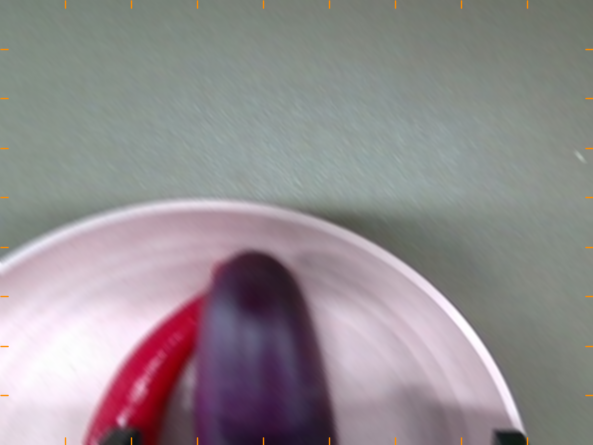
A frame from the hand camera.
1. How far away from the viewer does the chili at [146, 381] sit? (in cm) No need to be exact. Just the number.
18
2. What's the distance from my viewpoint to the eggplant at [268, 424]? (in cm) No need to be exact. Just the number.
16
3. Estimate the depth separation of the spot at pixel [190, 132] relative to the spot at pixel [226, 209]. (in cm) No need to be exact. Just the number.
3
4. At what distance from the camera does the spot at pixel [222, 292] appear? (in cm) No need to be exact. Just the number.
17
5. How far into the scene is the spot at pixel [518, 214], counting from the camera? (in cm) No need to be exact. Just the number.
20
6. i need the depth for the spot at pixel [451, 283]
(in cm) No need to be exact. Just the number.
20
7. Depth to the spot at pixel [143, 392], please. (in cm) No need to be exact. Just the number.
18
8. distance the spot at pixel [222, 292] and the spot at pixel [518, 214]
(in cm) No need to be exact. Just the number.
10
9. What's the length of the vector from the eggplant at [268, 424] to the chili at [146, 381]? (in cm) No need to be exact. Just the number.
4
